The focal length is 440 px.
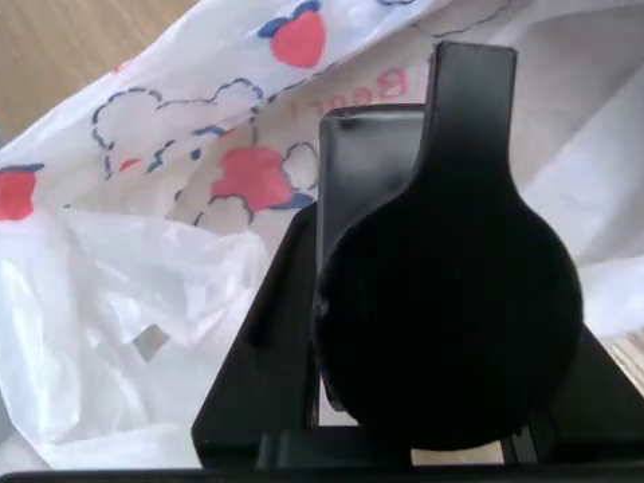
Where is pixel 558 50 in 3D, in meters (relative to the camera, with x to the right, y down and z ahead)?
(0.116, -0.094, 0.205)

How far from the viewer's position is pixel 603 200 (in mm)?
179

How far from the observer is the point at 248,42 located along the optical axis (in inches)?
7.24

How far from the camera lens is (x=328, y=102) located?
0.23m

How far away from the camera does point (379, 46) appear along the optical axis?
0.22 meters

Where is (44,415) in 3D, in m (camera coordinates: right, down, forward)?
(-0.076, 0.048, 0.126)

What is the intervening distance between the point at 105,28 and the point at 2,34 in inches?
2.98

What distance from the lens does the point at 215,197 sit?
229 mm

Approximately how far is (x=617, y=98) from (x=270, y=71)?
0.16 m

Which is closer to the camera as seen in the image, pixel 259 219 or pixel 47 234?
pixel 47 234

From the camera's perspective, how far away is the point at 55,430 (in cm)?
12.3

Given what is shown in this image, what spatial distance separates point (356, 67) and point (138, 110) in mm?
106

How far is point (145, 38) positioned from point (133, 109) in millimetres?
128

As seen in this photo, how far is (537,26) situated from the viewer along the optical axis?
0.688 feet

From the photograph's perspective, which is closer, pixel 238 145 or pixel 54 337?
pixel 54 337

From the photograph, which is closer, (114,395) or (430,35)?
(114,395)

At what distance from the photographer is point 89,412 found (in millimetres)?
130
